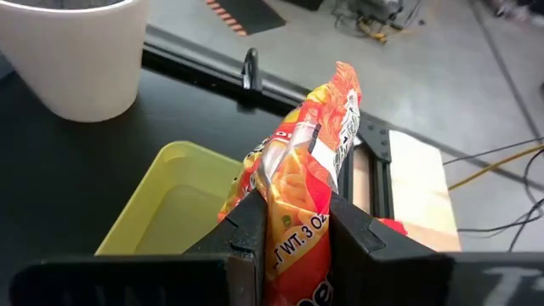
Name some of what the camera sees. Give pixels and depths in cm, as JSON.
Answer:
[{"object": "bin", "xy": [166, 216], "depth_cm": 26.1}, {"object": "red-orange Maruchan noodle packet", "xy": [299, 184], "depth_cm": 8.3}]

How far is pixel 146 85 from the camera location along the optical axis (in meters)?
0.34

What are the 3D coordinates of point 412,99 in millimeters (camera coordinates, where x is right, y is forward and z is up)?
(1095, 2118, 394)

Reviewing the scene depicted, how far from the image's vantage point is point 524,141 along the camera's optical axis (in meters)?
2.28

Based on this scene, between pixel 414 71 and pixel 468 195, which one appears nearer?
pixel 468 195

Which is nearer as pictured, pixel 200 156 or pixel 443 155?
pixel 200 156

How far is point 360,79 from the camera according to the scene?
2043 mm

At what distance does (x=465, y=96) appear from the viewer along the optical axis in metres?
2.39

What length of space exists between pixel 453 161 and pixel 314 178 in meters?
2.17

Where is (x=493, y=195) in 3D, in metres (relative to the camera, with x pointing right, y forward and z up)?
(1.502, 1.842, -0.302)

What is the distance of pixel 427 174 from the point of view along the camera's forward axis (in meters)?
0.41

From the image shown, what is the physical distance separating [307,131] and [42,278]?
81 mm

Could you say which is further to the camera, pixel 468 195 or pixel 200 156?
pixel 468 195

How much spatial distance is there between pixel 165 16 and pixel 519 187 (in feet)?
8.94

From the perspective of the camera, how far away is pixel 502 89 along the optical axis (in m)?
2.67

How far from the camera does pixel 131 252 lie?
23.2cm

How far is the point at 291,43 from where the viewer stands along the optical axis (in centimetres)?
202.0

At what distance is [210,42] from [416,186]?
1654 millimetres
